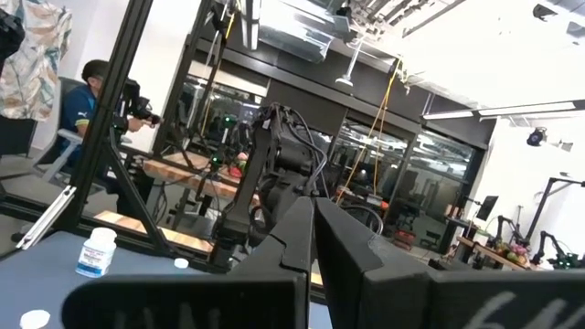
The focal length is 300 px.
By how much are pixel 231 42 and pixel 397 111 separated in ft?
2.745

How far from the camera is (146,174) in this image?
89.5 cm

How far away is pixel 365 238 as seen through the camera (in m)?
0.073

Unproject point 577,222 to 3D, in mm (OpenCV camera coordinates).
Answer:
(1307, 250, 1316)

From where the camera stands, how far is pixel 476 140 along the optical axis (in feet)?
4.702

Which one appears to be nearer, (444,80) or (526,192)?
(444,80)

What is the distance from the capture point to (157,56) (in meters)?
1.390

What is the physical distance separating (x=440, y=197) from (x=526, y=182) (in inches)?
15.42

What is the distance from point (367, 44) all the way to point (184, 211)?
1.042 meters

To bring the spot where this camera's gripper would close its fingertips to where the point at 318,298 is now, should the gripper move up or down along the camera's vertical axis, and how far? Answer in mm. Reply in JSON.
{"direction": "down", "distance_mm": 228}

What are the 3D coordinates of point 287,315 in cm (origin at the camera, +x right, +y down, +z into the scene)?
(0.0, 1.7, 3.5)

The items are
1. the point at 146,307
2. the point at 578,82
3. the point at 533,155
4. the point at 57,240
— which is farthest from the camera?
the point at 533,155

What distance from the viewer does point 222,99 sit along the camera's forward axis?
4.499 ft

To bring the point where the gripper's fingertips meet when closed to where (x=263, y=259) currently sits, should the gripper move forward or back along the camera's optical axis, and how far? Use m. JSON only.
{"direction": "back", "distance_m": 0.046}

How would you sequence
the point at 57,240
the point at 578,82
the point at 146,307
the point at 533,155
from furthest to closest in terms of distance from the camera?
the point at 533,155
the point at 578,82
the point at 57,240
the point at 146,307

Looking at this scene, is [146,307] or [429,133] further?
[429,133]

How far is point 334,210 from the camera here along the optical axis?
91mm

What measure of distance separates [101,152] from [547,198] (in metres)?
1.804

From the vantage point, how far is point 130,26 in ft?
1.684

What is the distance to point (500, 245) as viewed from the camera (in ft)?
3.885

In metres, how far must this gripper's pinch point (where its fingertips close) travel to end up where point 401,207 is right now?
1.536

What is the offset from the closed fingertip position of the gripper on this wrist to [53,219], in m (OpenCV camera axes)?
(-0.378, 0.065, 0.354)

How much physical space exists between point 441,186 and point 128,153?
1.423 m

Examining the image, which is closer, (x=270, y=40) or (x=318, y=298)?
(x=318, y=298)

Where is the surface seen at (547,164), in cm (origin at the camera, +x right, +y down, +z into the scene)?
(126.4, -0.9, 141.2)

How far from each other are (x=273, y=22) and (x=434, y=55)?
0.708 m

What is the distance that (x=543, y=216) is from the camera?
4.538 feet
